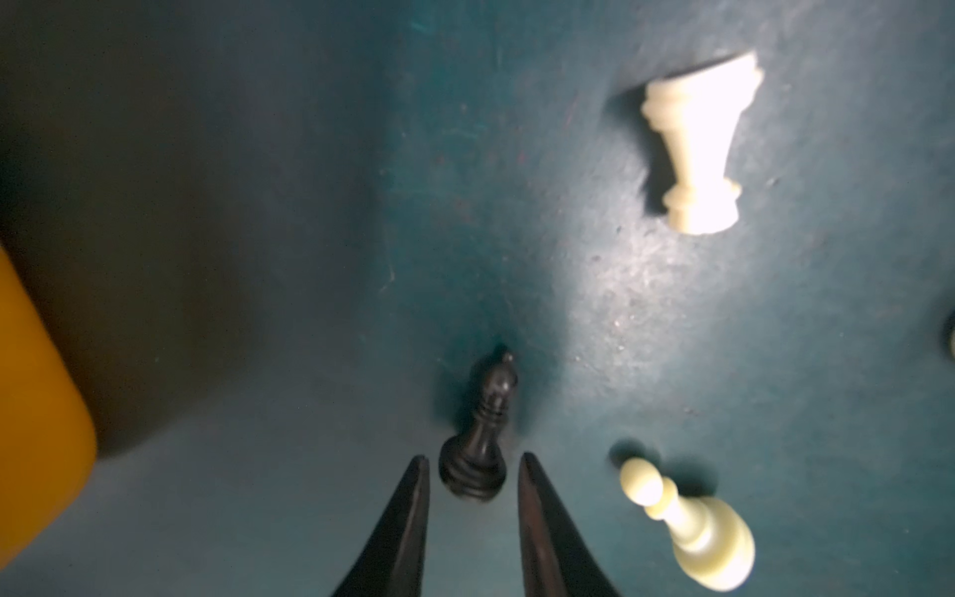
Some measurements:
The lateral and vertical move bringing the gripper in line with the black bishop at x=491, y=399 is 5 millimetres right and 24 millimetres up.
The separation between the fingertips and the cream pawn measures 60 millimetres.
